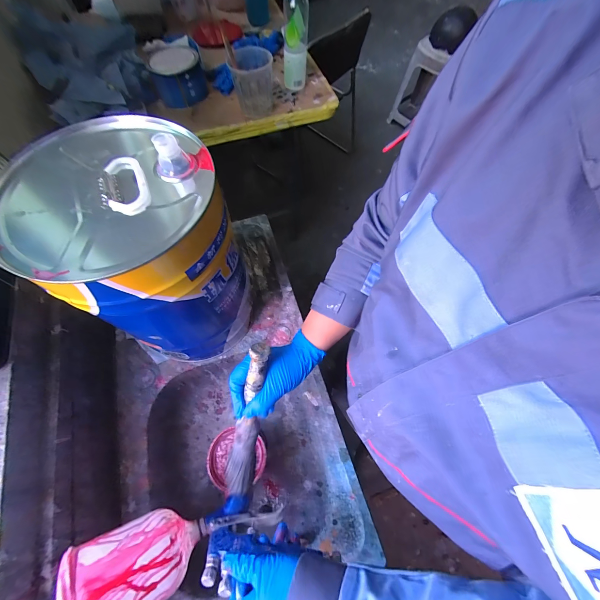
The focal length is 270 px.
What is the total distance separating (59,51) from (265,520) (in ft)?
3.732

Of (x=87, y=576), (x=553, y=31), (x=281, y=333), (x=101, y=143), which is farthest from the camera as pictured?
(x=281, y=333)

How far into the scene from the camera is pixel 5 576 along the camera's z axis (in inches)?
11.64

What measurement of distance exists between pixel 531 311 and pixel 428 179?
0.420ft

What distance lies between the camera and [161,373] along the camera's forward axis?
558 millimetres

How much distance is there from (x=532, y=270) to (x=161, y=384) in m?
0.603

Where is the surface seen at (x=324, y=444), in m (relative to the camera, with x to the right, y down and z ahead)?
(0.045, 0.267, 0.500)

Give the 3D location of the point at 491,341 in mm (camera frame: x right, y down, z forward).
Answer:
(127, 28, 180)

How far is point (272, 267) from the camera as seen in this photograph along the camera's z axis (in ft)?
2.190

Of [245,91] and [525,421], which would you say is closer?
[525,421]

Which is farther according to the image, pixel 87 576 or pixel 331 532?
pixel 331 532

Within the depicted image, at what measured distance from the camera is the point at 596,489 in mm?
138

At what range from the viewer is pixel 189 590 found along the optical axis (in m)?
0.425

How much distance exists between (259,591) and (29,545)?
28.6cm

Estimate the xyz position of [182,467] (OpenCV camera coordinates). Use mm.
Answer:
(-249, 355, 573)

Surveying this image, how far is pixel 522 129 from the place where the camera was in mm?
159

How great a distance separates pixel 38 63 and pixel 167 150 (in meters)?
0.754

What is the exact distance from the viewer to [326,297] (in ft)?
1.249

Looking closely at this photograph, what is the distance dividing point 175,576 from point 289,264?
4.347 ft

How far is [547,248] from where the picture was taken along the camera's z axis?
5.99 inches

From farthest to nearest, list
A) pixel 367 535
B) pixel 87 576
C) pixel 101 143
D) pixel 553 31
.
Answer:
pixel 367 535 > pixel 101 143 > pixel 87 576 > pixel 553 31

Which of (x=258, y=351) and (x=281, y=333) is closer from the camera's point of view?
(x=258, y=351)

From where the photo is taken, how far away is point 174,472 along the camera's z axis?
1.851 feet
